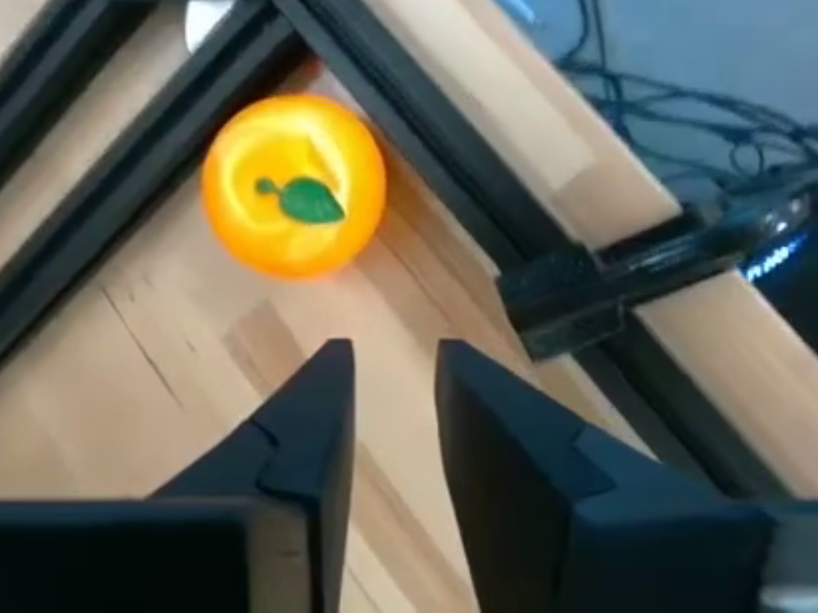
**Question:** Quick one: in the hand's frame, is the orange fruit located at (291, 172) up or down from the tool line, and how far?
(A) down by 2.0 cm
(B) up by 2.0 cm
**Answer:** B

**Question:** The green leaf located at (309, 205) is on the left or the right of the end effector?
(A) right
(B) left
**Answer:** B

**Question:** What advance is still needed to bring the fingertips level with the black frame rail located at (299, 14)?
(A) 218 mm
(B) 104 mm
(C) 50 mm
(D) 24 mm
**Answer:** B

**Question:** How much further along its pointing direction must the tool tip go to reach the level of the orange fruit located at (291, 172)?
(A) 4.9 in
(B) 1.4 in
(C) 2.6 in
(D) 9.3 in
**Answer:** C

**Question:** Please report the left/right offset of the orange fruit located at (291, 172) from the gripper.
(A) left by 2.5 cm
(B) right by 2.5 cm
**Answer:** A

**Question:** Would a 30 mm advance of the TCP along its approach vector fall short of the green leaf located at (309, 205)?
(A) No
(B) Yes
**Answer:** B

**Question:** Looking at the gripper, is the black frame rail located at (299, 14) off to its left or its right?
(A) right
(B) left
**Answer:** B

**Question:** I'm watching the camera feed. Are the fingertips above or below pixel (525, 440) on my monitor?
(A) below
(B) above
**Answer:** B

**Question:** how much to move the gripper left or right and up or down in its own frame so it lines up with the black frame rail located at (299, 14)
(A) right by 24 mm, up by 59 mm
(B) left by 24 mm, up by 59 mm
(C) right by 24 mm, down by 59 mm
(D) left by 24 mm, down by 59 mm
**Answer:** B

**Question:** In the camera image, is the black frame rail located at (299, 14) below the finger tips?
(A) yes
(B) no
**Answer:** B

